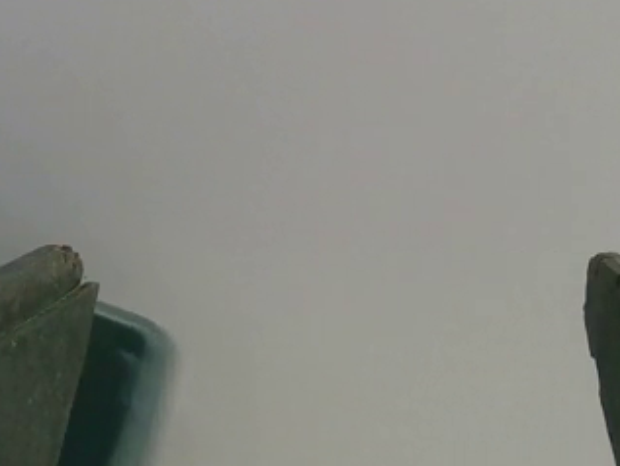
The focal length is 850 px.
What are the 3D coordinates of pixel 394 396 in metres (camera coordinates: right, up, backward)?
(0.049, -0.094, -0.497)

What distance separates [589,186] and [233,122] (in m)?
0.185

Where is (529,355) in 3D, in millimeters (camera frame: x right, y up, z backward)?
(124, -69, -478)

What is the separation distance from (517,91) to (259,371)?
215 mm

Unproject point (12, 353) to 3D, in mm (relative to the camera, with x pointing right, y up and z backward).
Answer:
(-41, -16, -121)

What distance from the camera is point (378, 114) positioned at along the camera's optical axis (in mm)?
417

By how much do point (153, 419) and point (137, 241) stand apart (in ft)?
0.396

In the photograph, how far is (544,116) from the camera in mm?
411

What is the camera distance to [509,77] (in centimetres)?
40.3

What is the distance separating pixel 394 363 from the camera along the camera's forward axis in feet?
1.596

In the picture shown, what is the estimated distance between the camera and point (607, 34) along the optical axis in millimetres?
390

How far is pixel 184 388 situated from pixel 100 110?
172mm

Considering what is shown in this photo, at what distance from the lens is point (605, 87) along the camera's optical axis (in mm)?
402

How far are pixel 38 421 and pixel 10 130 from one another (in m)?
0.334

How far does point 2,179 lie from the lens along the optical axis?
449 mm

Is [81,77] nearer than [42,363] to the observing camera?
No

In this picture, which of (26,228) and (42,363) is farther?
(26,228)

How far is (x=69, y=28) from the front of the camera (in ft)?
1.341

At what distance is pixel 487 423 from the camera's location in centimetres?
50.2

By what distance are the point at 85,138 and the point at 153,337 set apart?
0.107m

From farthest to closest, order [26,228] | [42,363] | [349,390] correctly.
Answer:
[349,390] → [26,228] → [42,363]

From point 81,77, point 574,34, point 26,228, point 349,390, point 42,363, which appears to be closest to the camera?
point 42,363

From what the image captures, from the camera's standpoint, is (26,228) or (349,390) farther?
(349,390)
